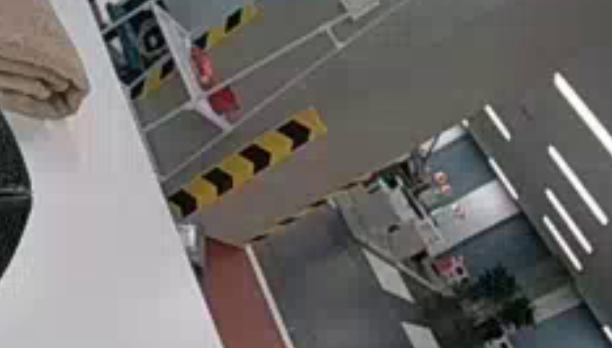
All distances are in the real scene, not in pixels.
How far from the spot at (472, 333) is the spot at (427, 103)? 39.4 ft
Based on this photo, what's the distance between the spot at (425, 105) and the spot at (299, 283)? 5.8 ft
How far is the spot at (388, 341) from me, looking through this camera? 18.1 ft
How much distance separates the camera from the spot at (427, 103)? 8.4 ft
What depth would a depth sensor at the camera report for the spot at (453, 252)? 47.2 ft
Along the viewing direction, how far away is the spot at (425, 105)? 8.4 ft
